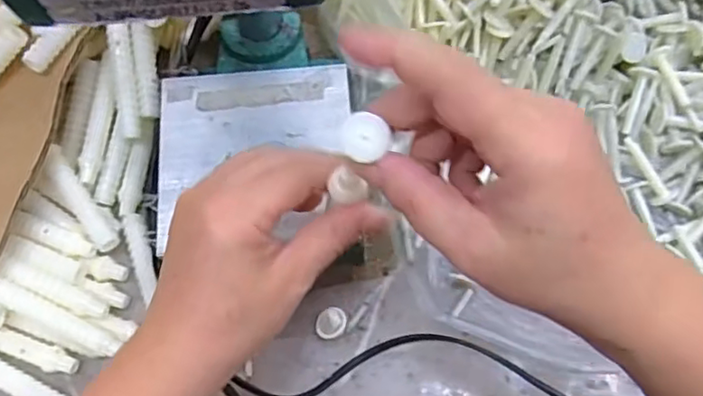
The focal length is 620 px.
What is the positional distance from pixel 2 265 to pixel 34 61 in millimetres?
127

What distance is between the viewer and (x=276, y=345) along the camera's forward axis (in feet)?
1.288

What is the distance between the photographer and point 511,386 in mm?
381

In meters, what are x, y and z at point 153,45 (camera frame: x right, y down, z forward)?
(-0.139, -0.106, 0.437)

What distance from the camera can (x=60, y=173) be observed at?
40.3cm

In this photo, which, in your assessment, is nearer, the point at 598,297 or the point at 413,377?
the point at 598,297

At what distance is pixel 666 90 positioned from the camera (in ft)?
1.345

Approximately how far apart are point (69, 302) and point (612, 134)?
35.9 centimetres

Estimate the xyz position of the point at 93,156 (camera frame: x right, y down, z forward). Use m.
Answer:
(-0.172, -0.027, 0.415)

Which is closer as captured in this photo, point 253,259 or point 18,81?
point 253,259

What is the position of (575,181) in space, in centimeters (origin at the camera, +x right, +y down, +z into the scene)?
(7.1, -0.5, 19.7)

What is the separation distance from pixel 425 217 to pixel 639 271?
0.246 feet

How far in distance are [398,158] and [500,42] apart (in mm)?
231

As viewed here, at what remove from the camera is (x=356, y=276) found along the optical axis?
16.03 inches

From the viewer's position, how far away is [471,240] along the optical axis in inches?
8.51

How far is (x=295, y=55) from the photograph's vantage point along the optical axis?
0.430 m

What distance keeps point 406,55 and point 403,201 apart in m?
0.053

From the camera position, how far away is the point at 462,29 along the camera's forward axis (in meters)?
0.423

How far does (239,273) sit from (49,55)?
232 mm

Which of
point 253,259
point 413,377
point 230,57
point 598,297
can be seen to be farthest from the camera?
point 230,57

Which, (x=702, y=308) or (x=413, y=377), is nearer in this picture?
(x=702, y=308)

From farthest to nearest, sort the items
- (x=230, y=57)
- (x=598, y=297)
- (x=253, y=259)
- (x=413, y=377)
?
(x=230, y=57) → (x=413, y=377) → (x=253, y=259) → (x=598, y=297)

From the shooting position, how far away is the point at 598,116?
1.374 feet
